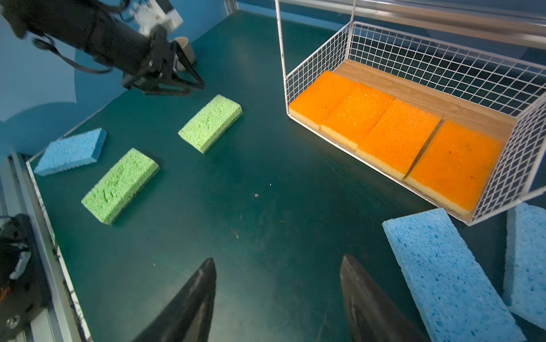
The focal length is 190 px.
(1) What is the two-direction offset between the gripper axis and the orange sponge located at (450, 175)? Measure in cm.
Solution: 22.3 cm to the right, 4.0 cm down
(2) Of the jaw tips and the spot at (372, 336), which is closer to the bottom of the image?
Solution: The spot at (372, 336)
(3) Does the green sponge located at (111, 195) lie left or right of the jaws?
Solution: Left
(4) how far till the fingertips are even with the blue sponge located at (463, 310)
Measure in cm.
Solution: 4.3 cm
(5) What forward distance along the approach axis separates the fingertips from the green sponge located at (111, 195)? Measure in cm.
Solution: 20.4 cm
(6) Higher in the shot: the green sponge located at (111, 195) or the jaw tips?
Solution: The green sponge located at (111, 195)
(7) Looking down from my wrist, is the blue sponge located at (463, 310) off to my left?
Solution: No
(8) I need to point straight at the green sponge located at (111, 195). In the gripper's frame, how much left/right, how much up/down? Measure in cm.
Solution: 27.5 cm to the left, 11.2 cm down
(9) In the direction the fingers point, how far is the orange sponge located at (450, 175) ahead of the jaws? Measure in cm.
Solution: 14.2 cm
